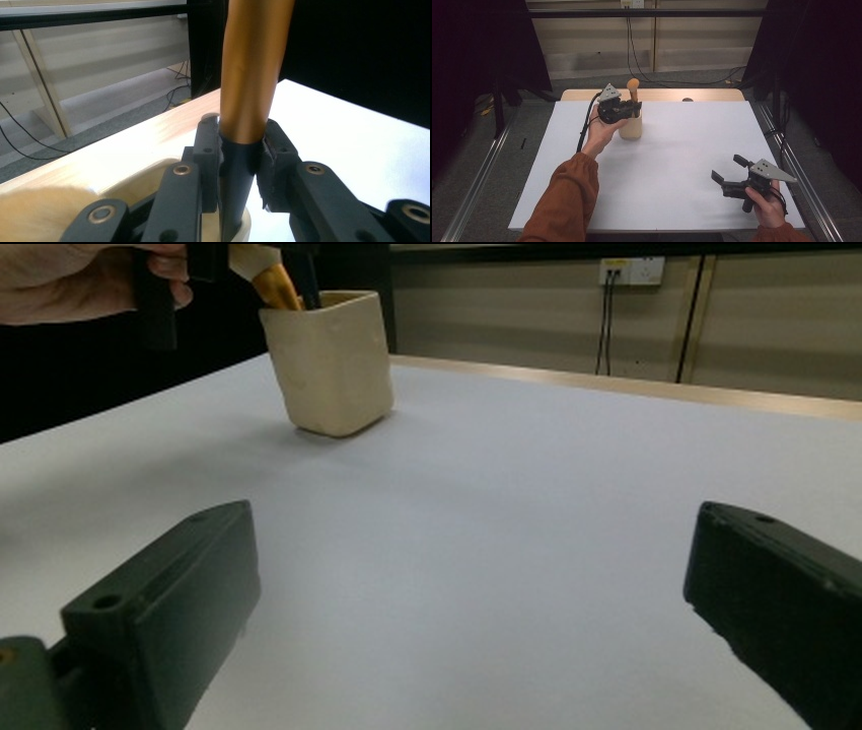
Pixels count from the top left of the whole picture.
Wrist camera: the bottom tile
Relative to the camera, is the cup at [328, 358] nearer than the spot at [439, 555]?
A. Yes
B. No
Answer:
B.
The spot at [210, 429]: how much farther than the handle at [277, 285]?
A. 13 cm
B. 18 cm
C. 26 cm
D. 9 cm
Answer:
D.
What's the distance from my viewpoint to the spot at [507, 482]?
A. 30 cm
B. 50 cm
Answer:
A.
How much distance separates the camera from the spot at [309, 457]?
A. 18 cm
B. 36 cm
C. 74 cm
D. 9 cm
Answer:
B.
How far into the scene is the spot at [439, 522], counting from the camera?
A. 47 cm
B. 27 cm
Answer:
B.
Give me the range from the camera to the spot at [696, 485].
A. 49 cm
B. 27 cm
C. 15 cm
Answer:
B.
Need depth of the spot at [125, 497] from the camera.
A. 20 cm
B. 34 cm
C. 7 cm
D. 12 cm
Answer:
B.
